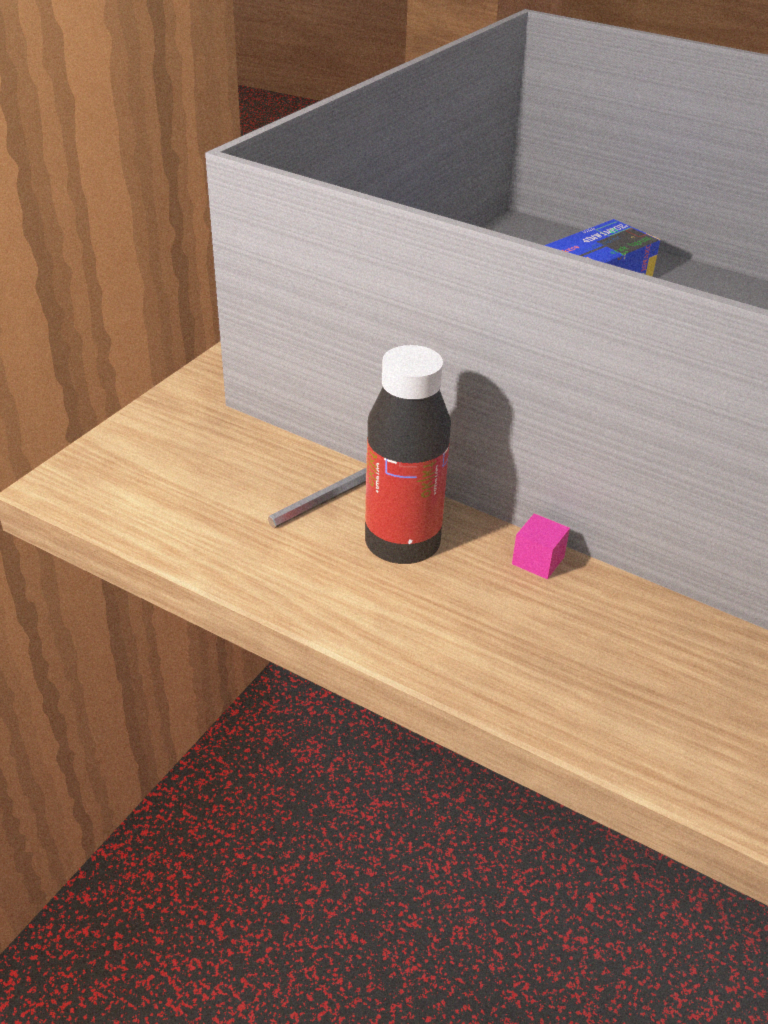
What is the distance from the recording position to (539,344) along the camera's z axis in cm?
52.2

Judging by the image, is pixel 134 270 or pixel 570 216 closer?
pixel 570 216

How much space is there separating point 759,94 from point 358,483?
448mm

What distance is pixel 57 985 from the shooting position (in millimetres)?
1315

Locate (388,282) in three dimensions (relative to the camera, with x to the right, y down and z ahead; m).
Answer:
(0.002, -0.124, 0.554)

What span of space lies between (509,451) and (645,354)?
105 mm

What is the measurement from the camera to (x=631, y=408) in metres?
0.512

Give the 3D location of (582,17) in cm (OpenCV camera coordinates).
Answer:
(65.6, -163.3, 338.7)

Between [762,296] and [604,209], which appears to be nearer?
[762,296]

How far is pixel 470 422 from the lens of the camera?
575mm

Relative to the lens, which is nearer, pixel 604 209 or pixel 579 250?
pixel 579 250

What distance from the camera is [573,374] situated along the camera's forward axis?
0.520m

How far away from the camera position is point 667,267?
857 mm

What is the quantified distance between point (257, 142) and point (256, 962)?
43.39 inches

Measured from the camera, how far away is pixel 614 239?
2.655 ft

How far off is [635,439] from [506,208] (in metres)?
0.484

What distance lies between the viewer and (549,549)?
55.0 centimetres
